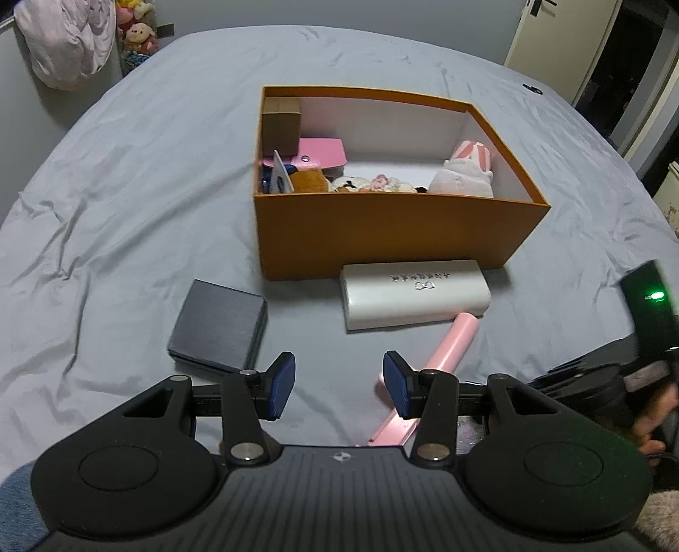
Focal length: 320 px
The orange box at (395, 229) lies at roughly 27.0 cm from the camera.
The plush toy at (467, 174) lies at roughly 32.8 cm from the camera.
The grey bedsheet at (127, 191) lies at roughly 33.9 cm from the camera.
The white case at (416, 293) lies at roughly 29.5 cm from the camera.
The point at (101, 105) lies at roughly 48.6 cm from the camera.
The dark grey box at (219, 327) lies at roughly 24.3 cm from the camera.
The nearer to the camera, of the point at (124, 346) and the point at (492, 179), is the point at (124, 346).
